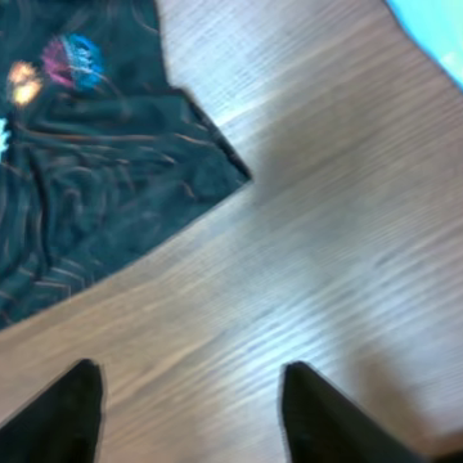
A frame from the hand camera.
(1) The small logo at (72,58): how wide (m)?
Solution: From the image, the width of the small logo at (72,58) is estimated at 0.046 meters.
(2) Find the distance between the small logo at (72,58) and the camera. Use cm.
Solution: The small logo at (72,58) is at a depth of 31.9 centimeters.
